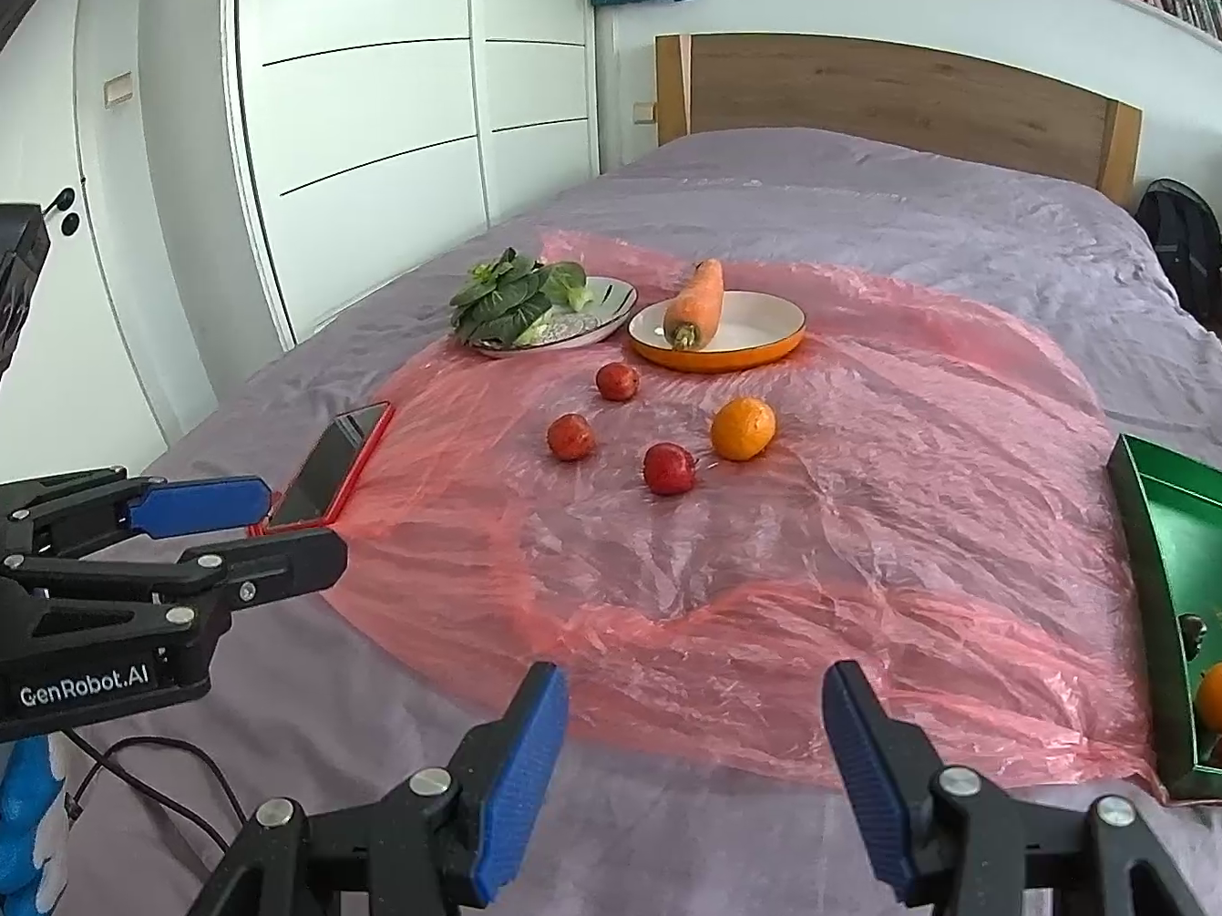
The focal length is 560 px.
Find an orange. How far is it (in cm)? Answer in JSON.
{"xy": [744, 427], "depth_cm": 35.9}
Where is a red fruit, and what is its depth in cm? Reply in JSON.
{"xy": [667, 464], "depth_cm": 34.3}
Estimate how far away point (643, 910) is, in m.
0.174
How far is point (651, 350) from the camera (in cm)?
48.0
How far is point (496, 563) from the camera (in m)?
0.303
